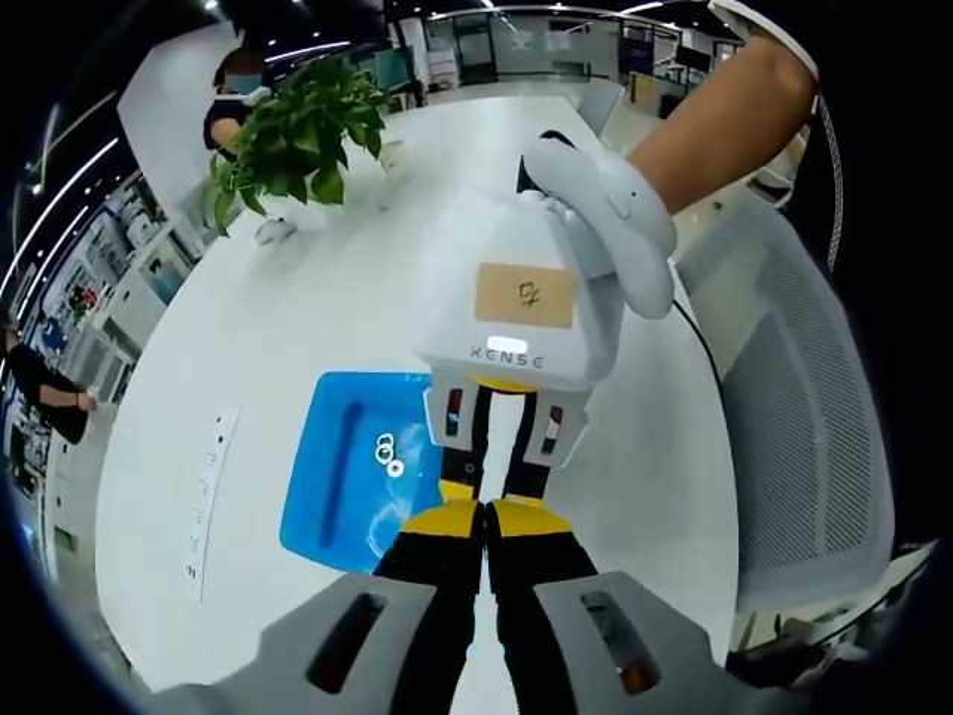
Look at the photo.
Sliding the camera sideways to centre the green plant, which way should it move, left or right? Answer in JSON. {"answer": "left"}
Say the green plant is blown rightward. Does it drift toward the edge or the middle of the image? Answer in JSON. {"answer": "the middle"}
